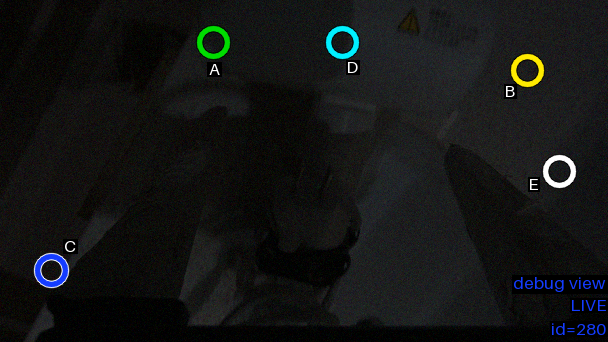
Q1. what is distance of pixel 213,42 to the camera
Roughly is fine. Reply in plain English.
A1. The camera is 0.12 m from pixel 213,42.

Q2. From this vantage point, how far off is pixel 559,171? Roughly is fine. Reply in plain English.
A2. Somewhere near 0.24 m.

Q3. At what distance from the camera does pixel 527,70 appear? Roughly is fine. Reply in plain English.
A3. It's about 0.21 m away.

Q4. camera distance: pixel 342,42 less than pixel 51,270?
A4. yes

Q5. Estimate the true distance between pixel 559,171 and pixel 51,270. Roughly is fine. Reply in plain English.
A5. Around 0.92 m.

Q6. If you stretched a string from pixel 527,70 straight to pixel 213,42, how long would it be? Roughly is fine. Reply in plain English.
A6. Approximately 0.21 m.

